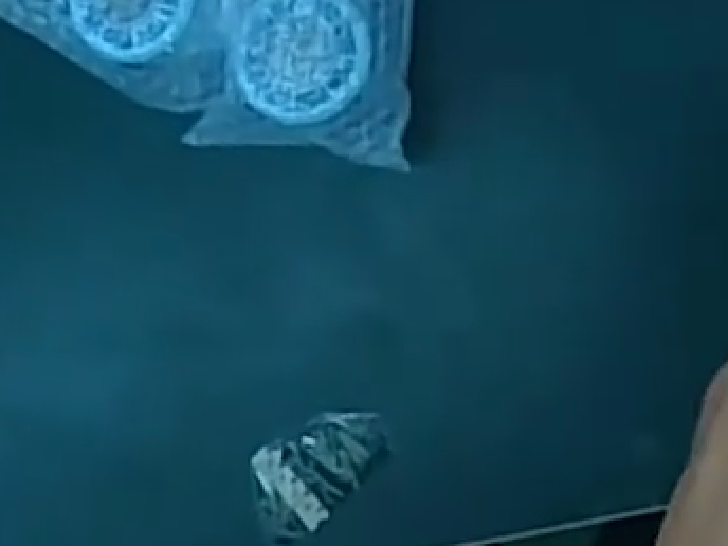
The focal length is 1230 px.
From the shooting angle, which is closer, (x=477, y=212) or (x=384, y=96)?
(x=384, y=96)

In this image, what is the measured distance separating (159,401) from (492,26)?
0.248 m

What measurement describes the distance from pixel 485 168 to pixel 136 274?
0.179m

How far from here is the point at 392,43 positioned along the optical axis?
501 millimetres

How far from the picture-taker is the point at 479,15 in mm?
527

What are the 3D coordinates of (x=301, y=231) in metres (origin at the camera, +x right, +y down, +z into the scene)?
(-0.028, -0.020, 0.571)

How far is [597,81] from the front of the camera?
536 millimetres

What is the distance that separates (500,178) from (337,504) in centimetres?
16.8

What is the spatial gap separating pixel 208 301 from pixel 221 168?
0.220ft

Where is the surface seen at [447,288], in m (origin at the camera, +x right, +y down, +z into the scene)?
(0.039, 0.007, 0.568)

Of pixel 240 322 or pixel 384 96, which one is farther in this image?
pixel 240 322

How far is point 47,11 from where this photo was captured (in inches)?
20.60

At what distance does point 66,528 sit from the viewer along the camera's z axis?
2.108ft

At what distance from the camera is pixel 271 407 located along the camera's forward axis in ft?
1.953

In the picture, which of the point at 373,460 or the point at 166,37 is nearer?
the point at 166,37

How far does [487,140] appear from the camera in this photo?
0.549m

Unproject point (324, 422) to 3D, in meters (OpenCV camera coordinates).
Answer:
(-0.017, 0.068, 0.570)

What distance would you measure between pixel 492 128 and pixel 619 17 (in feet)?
0.242

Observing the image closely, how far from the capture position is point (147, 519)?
2.064 ft

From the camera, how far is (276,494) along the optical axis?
22.78 inches

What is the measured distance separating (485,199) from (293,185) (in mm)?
88
